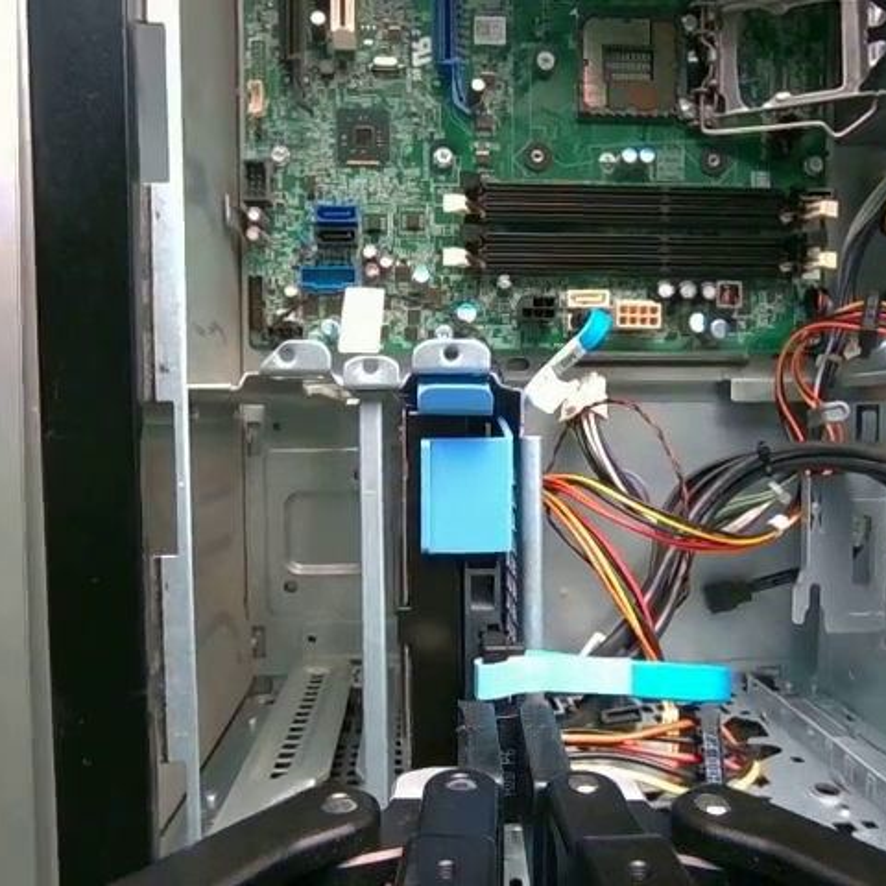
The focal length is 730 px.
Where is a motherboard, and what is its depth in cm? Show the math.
Location: (491, 170)
Edge pixels: (244, 177), (826, 177)
Size in pixels = 826 - 244 = 582 px
True size ≈ 24.3 cm
Depth = focal length * true size / size in pixels = 730 * 24.3 / 582 = 30.5 cm
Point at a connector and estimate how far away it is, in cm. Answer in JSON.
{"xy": [635, 314], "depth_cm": 29.6}
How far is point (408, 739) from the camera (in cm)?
17.1
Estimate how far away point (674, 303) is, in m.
0.305
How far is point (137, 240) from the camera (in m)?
0.145
